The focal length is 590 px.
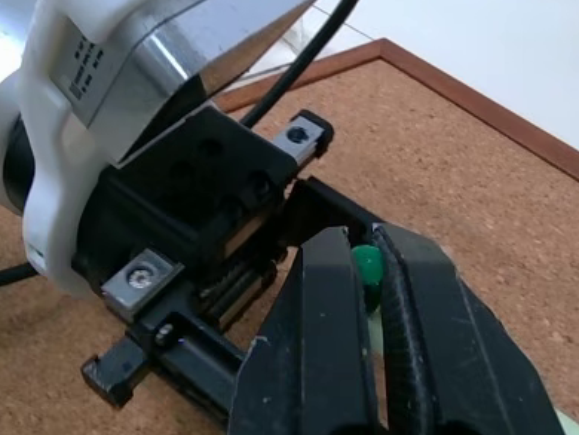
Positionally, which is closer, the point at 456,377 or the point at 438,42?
the point at 456,377

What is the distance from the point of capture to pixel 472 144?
11.42 inches

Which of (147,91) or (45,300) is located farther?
(45,300)

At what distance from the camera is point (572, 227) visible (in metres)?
0.246

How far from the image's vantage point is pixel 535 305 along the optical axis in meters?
0.217

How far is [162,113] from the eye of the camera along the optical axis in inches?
4.10

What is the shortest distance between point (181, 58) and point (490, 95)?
0.917 feet

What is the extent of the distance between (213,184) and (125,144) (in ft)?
0.112

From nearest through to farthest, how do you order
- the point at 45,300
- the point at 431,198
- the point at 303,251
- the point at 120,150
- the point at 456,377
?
the point at 456,377, the point at 303,251, the point at 120,150, the point at 45,300, the point at 431,198

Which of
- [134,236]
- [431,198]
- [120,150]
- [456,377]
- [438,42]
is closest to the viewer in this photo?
[456,377]

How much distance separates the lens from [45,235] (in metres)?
0.135

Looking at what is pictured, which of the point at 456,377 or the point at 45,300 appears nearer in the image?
the point at 456,377

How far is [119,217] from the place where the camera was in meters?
0.135

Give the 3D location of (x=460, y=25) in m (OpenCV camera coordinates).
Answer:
(0.119, -0.133, 0.394)

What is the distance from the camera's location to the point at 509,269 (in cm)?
23.0

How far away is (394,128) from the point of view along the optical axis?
0.991ft

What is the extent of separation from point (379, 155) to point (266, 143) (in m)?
0.145

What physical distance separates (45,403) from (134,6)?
0.506 feet

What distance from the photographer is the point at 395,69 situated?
34.7 cm

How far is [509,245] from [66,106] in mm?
189

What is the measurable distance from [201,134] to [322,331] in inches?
3.62

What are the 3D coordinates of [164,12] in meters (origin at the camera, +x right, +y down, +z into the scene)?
(-0.019, -0.032, 0.088)

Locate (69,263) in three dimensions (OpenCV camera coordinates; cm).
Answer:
(-5.4, 1.1, 14.4)
